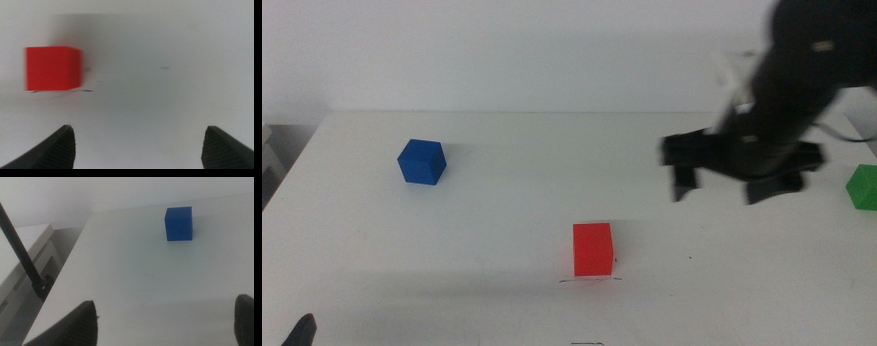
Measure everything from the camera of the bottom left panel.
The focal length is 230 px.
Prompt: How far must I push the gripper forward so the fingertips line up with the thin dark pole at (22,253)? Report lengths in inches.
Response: 11.3 in.

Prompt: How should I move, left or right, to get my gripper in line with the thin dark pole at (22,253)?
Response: Left.

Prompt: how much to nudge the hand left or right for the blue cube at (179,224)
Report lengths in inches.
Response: Right: 1.2 in.

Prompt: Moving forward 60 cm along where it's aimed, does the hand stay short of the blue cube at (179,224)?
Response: No.

